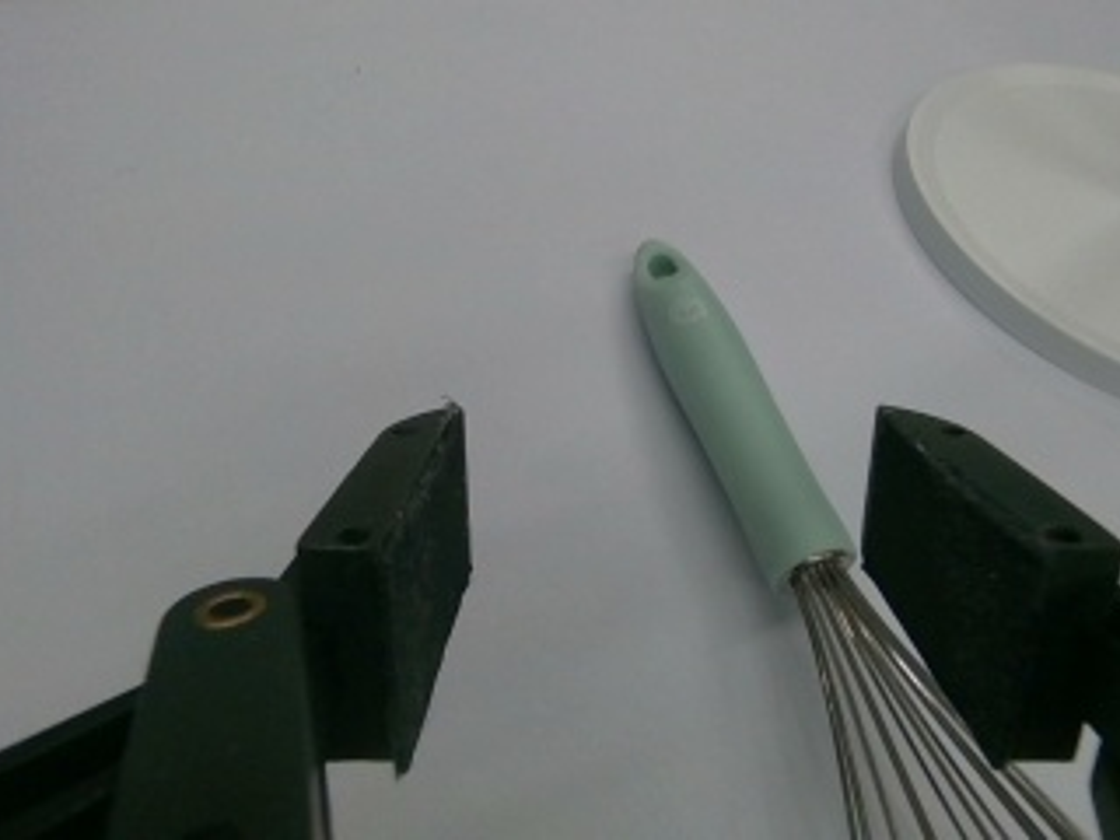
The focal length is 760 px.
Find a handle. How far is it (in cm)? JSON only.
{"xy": [792, 523], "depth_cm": 17.6}
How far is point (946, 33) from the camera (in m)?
0.388
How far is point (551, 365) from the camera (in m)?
0.229
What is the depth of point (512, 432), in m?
0.213
